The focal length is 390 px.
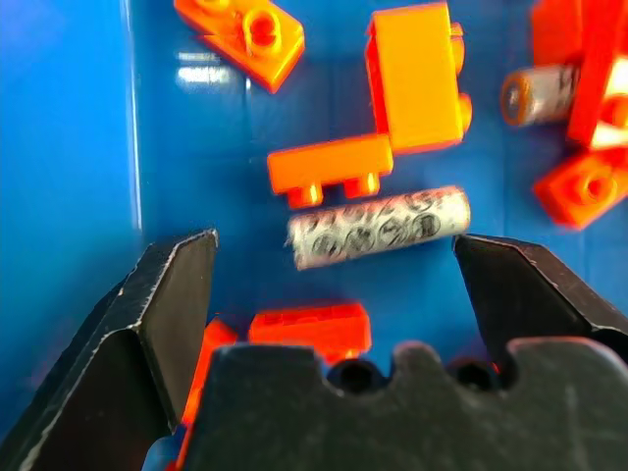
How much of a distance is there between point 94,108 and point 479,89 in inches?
4.07

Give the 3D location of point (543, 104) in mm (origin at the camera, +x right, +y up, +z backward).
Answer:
(61, 34, -100)

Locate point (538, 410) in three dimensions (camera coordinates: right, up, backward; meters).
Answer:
(0.029, -0.022, -0.048)

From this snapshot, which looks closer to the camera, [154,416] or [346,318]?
[154,416]

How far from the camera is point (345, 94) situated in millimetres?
110

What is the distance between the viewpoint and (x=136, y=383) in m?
0.064

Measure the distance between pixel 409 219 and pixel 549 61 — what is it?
0.061m

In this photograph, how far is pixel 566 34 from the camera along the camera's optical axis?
0.100m

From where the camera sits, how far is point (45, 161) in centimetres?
9.0

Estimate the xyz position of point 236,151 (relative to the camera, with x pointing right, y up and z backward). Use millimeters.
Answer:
(-20, 24, -109)

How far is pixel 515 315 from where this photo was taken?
79mm

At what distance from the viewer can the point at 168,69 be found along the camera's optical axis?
4.16 inches

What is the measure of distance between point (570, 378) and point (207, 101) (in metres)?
0.102

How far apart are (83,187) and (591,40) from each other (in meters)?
0.130

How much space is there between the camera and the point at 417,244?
0.370 feet

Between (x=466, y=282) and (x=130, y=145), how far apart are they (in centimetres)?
9.2

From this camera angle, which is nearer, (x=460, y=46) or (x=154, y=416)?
(x=154, y=416)

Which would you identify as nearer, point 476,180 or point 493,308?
point 493,308

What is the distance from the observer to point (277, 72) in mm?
101

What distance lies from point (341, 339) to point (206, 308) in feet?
0.113

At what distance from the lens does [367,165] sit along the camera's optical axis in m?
0.096
